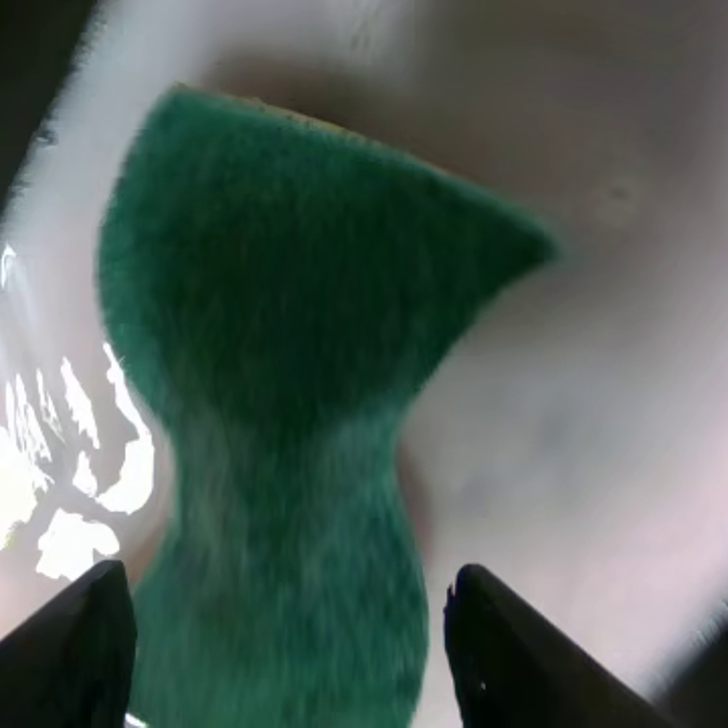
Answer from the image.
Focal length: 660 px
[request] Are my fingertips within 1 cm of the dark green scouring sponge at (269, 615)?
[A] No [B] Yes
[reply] A
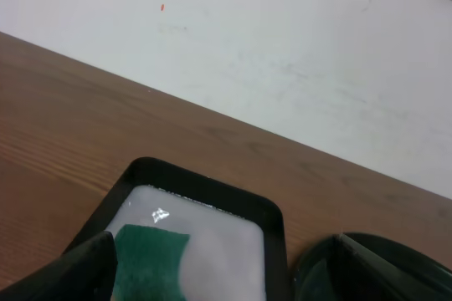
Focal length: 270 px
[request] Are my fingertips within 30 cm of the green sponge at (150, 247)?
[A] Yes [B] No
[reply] A
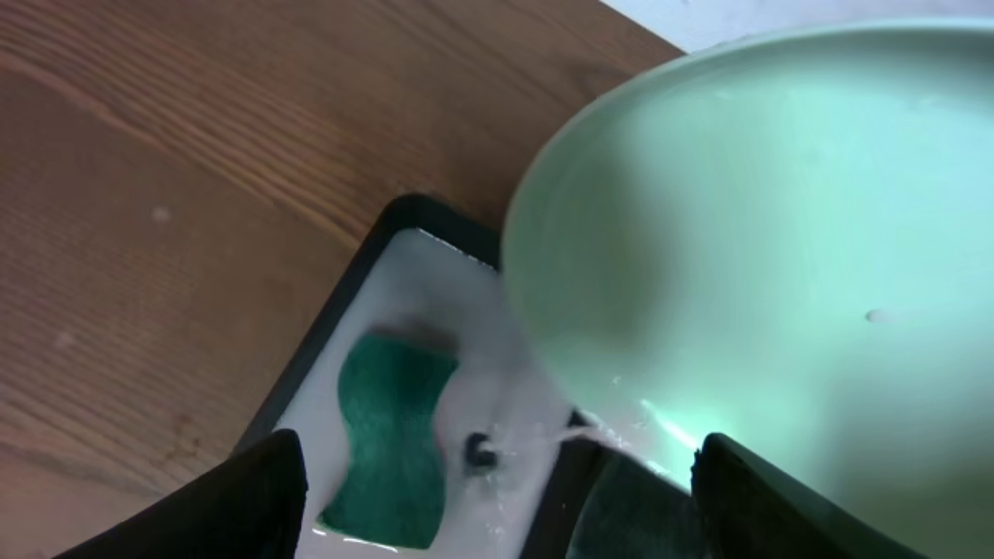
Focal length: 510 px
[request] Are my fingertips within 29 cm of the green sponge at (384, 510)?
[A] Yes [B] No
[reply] A
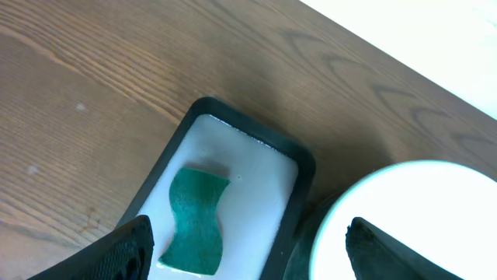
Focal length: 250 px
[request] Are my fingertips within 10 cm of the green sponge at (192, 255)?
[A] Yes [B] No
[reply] B
